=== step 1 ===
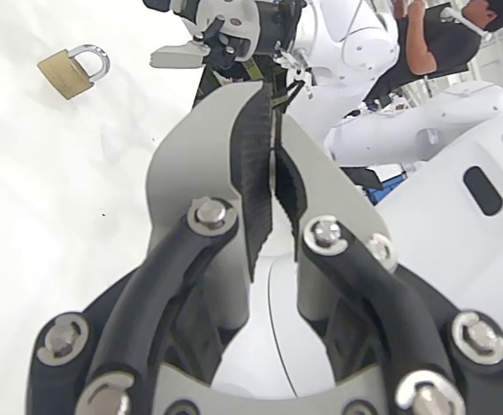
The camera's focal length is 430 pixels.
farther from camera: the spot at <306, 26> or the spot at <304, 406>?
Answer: the spot at <306, 26>
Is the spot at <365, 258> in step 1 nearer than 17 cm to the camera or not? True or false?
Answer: true
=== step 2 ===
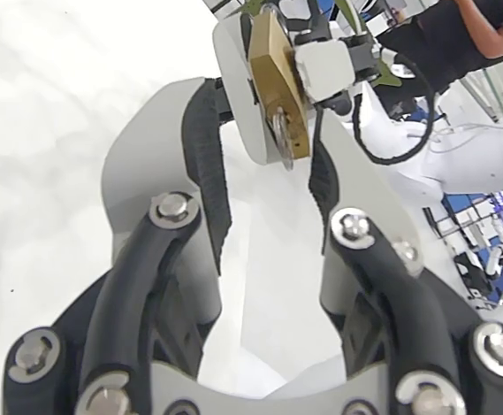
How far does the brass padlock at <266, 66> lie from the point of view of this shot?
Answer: 12.6 cm
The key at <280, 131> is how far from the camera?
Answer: 14.1 cm
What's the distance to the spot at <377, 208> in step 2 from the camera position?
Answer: 9.4 cm
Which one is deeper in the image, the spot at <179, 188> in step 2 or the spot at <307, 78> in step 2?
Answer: the spot at <307, 78> in step 2
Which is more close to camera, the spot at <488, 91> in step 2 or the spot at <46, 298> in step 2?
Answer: the spot at <46, 298> in step 2
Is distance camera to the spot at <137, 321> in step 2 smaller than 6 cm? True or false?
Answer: false
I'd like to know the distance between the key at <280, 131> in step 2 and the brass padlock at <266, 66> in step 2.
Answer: 2.4 cm
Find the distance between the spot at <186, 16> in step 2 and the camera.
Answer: 56.6 cm
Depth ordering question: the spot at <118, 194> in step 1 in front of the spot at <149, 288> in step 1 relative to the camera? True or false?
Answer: false
